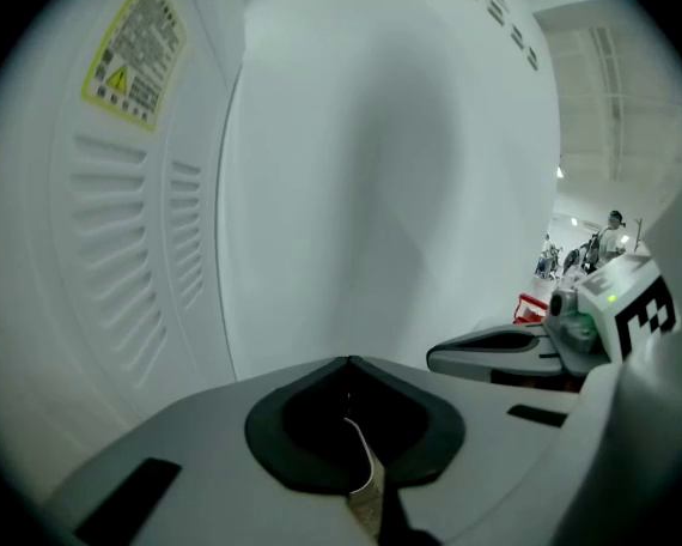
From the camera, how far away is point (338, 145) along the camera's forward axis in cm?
20.2

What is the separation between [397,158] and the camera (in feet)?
0.753

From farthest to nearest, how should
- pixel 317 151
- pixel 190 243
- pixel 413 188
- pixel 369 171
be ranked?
pixel 413 188, pixel 369 171, pixel 317 151, pixel 190 243

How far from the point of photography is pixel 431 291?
1.164 ft

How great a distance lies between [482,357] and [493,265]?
1.488 feet

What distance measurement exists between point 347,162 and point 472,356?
248mm

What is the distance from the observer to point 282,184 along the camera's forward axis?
0.662 ft

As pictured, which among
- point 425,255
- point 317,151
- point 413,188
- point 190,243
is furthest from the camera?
point 425,255

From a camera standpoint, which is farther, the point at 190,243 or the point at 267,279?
the point at 267,279

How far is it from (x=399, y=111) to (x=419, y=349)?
19.78 inches

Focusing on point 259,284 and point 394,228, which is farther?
point 394,228

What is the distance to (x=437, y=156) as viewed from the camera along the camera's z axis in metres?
0.245

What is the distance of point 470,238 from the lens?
1.110 ft

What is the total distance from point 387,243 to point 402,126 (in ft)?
0.591

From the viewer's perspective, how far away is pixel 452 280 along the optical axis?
14.48 inches

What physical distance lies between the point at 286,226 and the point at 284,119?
5.22 inches

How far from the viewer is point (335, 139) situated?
198 mm

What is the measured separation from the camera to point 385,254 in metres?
0.285

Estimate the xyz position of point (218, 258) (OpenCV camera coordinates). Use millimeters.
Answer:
(-156, -19, 206)

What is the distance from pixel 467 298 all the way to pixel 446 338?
0.130m

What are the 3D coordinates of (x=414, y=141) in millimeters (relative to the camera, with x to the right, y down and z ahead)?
(109, -199, 226)

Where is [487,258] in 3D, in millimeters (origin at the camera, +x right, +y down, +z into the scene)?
(379, -40, 388)

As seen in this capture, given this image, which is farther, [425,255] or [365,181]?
[425,255]
